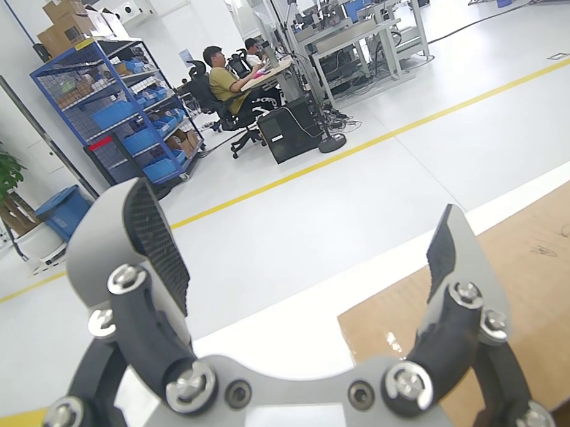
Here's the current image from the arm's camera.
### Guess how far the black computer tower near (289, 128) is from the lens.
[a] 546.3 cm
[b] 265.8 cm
[b] 265.8 cm

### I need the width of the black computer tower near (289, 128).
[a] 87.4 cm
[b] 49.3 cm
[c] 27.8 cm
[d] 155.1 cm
[b] 49.3 cm

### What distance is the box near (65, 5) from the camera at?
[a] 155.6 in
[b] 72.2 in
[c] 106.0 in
[c] 106.0 in

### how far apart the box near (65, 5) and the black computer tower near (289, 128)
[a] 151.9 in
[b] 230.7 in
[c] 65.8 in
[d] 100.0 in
[d] 100.0 in

